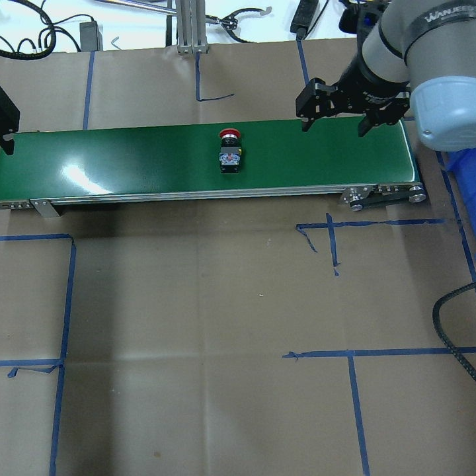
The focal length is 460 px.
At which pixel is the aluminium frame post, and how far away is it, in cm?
(190, 14), 97.4 cm
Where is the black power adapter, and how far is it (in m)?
(90, 35), 1.209 m
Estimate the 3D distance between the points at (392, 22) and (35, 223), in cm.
70.0
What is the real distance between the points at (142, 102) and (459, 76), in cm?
73.1
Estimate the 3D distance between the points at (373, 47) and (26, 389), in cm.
72.2
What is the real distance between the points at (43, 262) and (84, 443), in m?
0.331
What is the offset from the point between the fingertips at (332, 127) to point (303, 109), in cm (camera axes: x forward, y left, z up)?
-6.9, 6.2, 1.0
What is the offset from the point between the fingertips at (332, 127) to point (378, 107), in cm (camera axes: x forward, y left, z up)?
-12.4, -2.1, -0.3
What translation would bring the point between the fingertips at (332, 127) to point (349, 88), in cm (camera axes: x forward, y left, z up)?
-13.0, 1.8, 1.9
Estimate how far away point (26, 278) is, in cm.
86.5
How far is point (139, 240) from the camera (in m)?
0.878
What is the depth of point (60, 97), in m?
1.042
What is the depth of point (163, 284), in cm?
84.3
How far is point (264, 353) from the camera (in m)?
0.785
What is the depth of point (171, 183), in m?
0.851
